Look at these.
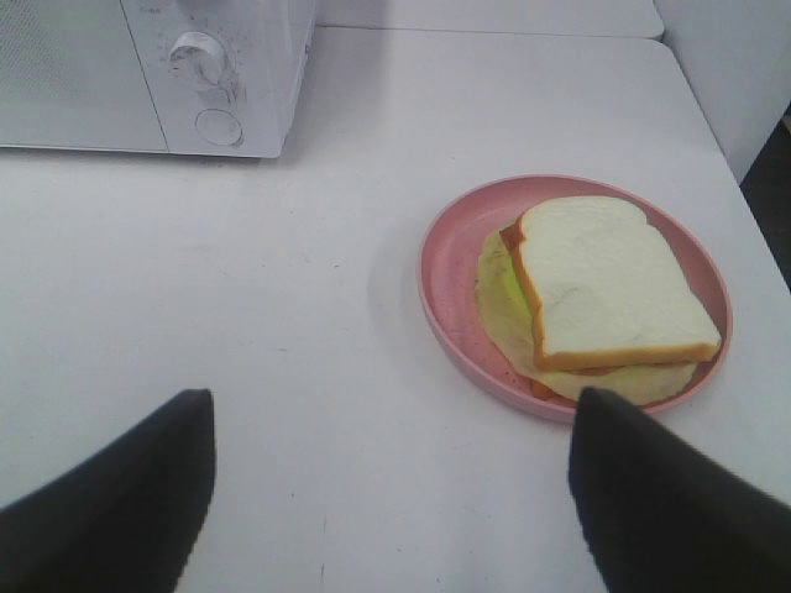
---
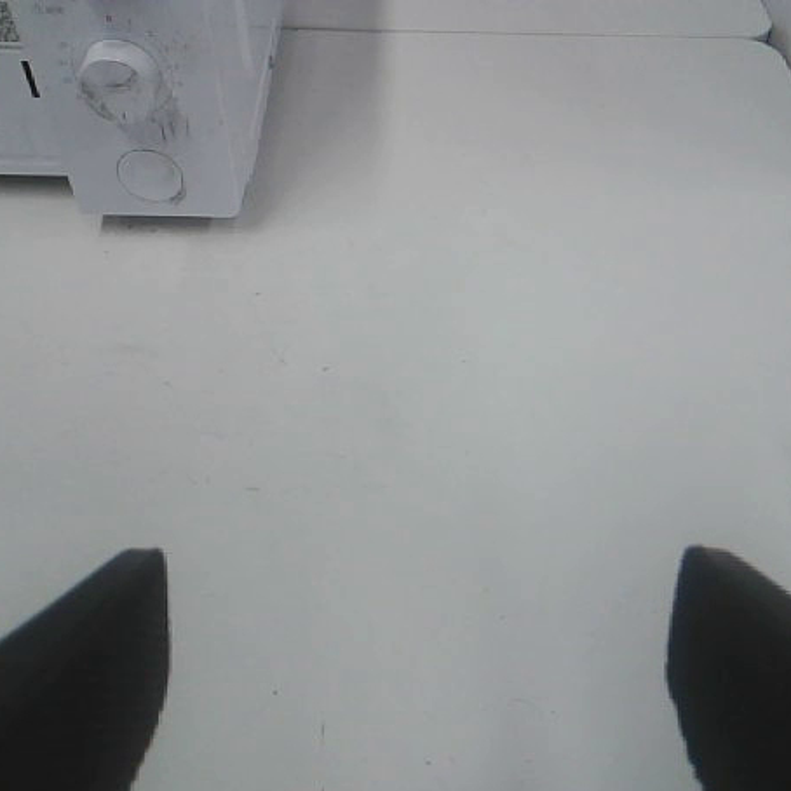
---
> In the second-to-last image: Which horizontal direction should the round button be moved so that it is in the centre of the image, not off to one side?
right
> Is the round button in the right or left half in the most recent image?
left
